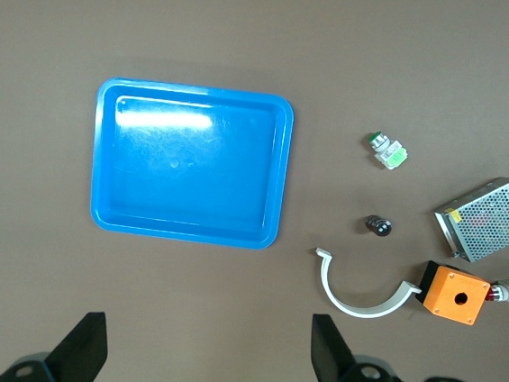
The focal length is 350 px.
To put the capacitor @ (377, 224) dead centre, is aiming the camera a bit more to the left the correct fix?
no
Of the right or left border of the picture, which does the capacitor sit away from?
left
